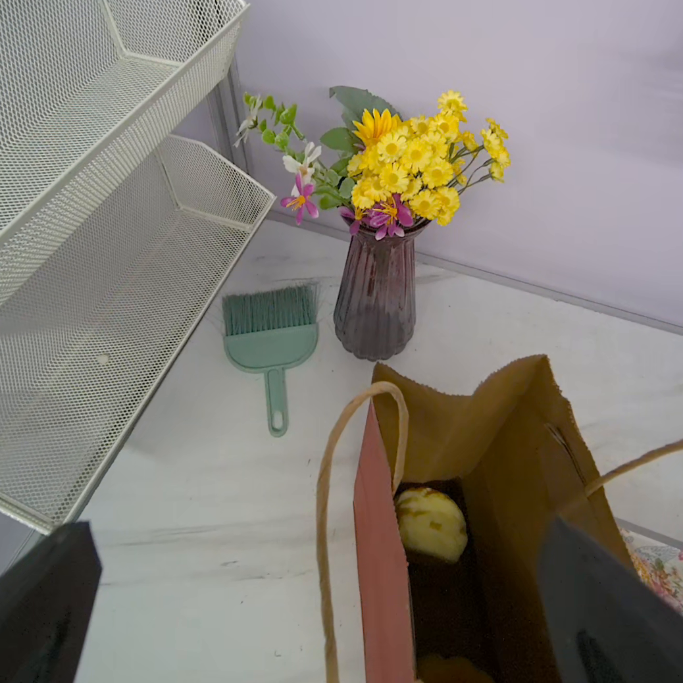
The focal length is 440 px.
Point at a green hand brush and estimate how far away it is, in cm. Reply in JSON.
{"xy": [272, 321], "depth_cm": 58.8}
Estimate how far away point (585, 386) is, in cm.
53.8
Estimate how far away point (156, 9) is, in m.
0.35
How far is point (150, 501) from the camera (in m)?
0.47
